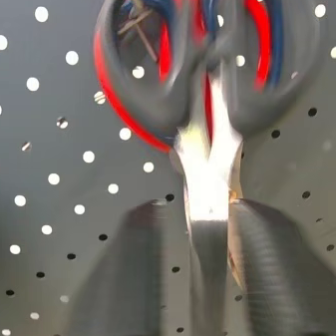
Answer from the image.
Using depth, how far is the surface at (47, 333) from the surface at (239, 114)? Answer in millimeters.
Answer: about 225 millimeters
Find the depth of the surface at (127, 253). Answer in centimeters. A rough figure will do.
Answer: about 8 centimeters
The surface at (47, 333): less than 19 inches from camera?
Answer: yes
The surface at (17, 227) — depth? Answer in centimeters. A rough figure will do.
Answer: about 22 centimeters
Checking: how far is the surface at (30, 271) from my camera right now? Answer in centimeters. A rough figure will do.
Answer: about 24 centimeters
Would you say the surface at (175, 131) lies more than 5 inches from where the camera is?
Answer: no
